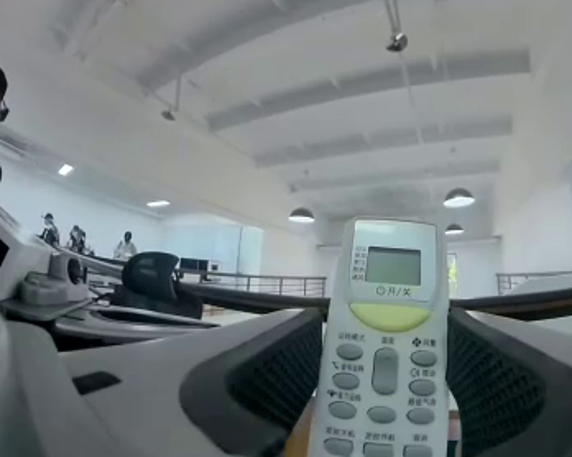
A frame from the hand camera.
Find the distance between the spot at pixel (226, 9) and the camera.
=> 2.40 m.
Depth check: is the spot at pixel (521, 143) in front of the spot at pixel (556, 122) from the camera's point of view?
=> No.
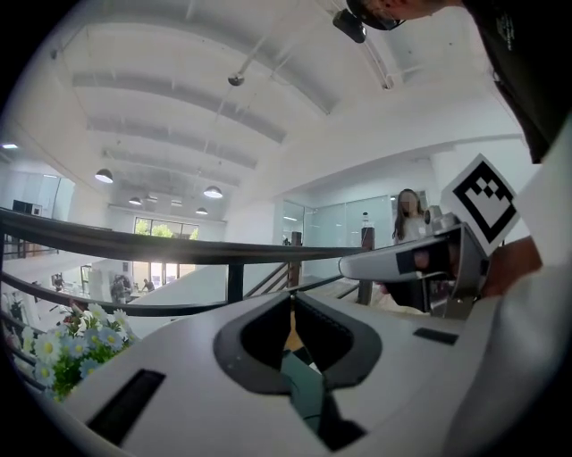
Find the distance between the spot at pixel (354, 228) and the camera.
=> 3.76 m.
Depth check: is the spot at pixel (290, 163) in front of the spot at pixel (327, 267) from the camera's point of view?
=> Yes.
